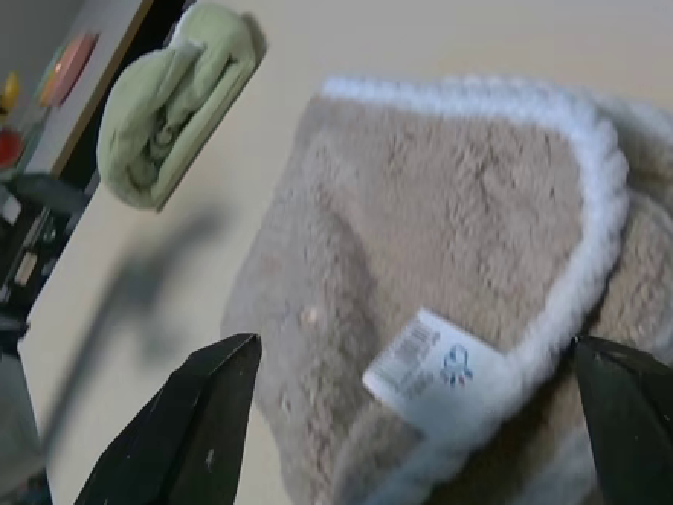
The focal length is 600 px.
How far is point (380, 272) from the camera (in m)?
0.17
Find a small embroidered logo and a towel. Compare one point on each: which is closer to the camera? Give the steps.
Small embroidered logo: pixel (455, 371), depth ≈ 13.5 cm
Towel: pixel (173, 95), depth ≈ 48.0 cm
Compare the depths: 13.5 < 48.0
Closer to the camera: small embroidered logo
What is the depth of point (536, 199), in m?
0.14
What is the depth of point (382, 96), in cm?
18.4
